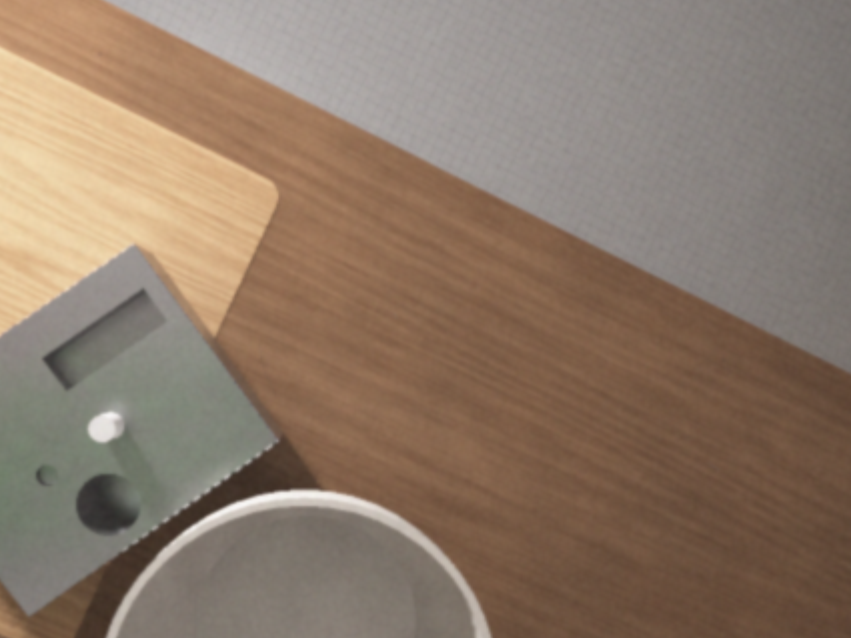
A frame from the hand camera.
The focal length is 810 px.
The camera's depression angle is 82°.
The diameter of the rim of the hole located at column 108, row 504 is 3.0 cm.
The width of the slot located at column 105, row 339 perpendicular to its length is 1.9 cm.
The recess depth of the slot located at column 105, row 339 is 1.3 cm.
